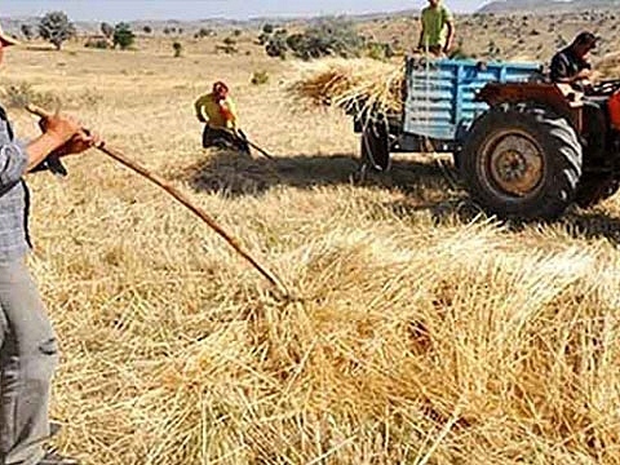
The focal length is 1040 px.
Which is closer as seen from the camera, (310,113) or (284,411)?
(284,411)

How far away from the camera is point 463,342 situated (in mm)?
4554

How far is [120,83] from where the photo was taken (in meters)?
34.4

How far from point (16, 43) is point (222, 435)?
169cm

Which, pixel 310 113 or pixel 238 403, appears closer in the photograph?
pixel 238 403

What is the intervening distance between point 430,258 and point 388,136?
200 inches

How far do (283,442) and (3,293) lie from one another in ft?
4.03

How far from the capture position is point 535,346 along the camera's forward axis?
457 cm

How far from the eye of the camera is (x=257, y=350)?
4758mm

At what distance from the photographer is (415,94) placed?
9.62m

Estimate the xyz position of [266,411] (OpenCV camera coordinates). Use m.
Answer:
(-0.18, 0.74, 4.32)

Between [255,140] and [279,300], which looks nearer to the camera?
[279,300]

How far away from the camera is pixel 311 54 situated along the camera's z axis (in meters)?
12.8

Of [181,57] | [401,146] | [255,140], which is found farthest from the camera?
[181,57]

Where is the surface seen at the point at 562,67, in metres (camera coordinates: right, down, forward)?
(2.13, -1.39, 8.75)

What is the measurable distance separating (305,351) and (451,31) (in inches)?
275

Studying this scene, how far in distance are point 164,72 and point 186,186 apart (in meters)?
34.7

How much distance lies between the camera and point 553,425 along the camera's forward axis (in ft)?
13.7

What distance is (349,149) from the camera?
40.8ft

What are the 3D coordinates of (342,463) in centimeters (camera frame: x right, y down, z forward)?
(13, 88, 397)

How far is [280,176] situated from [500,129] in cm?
300

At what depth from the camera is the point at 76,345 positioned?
5.16 m

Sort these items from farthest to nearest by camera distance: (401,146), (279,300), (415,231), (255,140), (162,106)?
(162,106) > (255,140) > (401,146) > (415,231) > (279,300)
